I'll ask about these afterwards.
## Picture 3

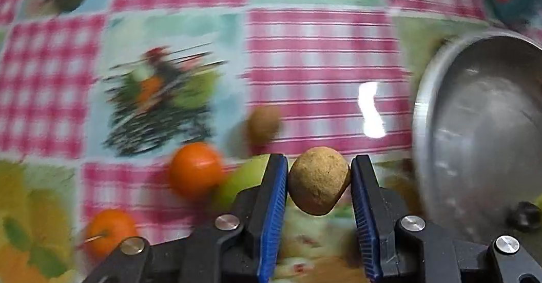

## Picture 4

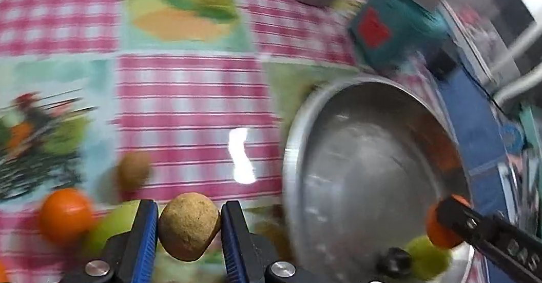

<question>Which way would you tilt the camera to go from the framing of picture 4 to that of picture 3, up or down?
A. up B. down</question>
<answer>B.</answer>
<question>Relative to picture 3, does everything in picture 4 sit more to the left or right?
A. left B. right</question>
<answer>A.</answer>
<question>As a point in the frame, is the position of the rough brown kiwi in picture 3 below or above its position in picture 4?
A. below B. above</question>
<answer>B.</answer>
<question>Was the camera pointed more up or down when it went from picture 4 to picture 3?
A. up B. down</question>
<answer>B.</answer>
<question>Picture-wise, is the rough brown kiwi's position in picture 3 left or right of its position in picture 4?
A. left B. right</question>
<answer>B.</answer>
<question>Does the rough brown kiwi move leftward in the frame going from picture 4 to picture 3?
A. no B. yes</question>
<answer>A.</answer>
